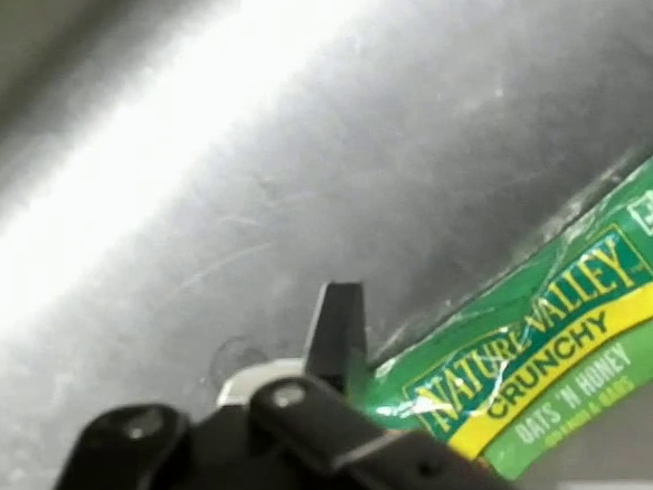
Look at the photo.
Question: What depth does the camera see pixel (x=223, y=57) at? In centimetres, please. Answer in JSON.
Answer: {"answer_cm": 20.6}

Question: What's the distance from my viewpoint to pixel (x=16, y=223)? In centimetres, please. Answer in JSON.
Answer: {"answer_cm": 22.3}

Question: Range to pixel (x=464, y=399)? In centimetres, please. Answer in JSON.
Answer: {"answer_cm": 19.2}

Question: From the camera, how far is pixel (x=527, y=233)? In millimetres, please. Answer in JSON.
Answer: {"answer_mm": 206}

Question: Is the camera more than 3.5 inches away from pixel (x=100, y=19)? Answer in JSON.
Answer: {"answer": true}

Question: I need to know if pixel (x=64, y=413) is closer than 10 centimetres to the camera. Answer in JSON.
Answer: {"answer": false}

